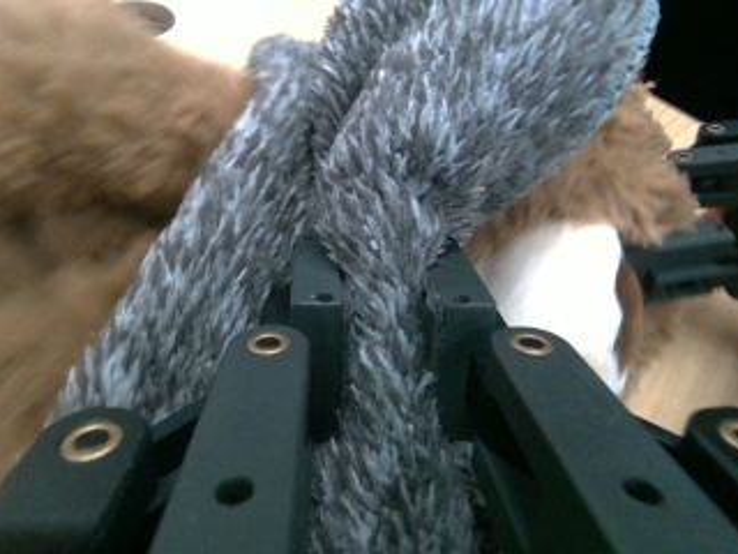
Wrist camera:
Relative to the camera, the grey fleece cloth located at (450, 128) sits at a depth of 9 centimetres.
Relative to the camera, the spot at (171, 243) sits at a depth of 9 centimetres.
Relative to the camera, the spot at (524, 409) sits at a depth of 6 centimetres.
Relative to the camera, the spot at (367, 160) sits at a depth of 9 centimetres.
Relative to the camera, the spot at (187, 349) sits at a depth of 9 centimetres.
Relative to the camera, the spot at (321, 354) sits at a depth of 8 centimetres.
